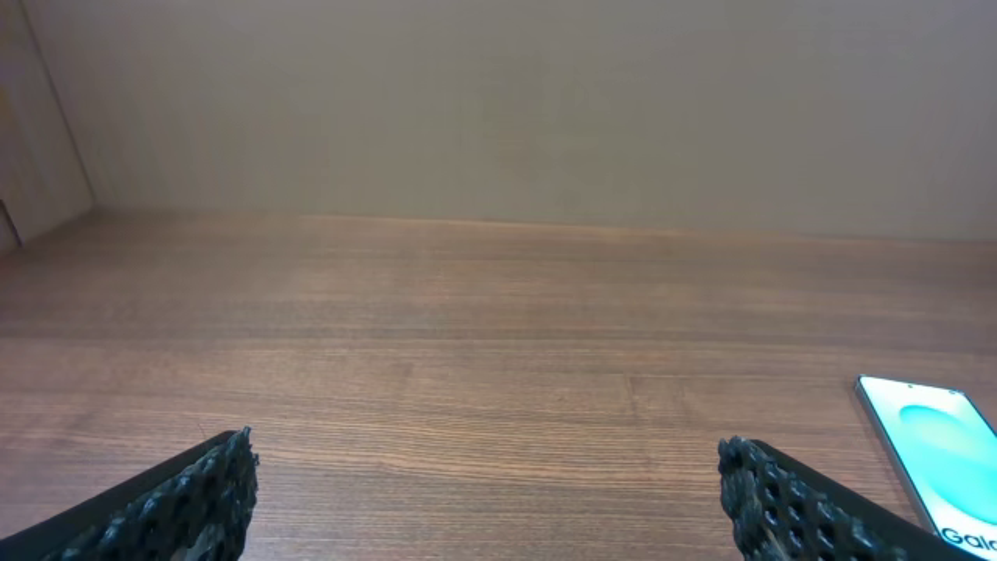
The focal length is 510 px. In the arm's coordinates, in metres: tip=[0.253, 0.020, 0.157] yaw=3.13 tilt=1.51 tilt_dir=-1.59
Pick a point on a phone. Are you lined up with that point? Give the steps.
Phone: at (937, 433)
Going straight down, the gripper lands: below the image
Offset right in the image ≈ 0.292 m
Offset up in the image ≈ 0.170 m
Image right, in the arm's axes = (cos(yaw), sin(yaw)) = (cos(3.13), sin(3.13)) = (-1.000, 0.012)
Image up, in the arm's axes = (-sin(yaw), cos(yaw)) = (-0.012, -1.000)
Move = offset right · image right + offset up · image up = 0.292 · (-1.000, 0.012) + 0.170 · (-0.012, -1.000) = (-0.294, -0.166) m
New position = tip + move = (0.253, 0.020) + (-0.294, -0.166) = (-0.041, -0.146) m
Distance to move = √((-0.294)² + (-0.166)²) = 0.338 m
Lined up (within 0.02 m)? 0.338 ≥ 0.02, so no
